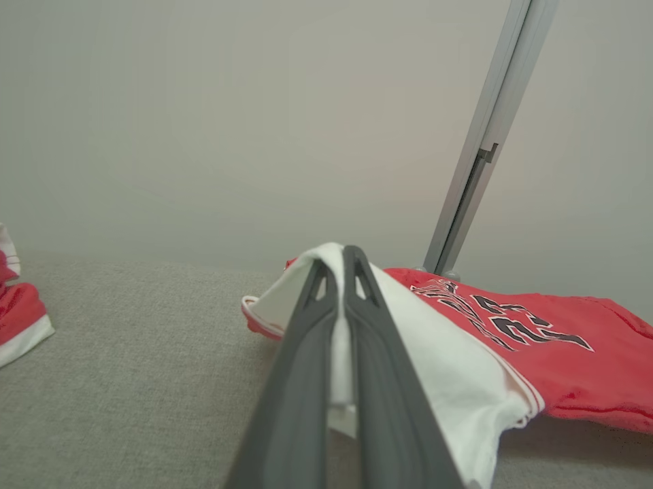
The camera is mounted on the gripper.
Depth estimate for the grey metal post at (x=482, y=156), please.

About 57.5 cm.

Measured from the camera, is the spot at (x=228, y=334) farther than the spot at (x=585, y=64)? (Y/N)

N.

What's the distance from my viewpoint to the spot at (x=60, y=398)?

About 20.0 cm.

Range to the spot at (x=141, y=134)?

About 55.5 cm.

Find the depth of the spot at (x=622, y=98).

About 50.8 cm.

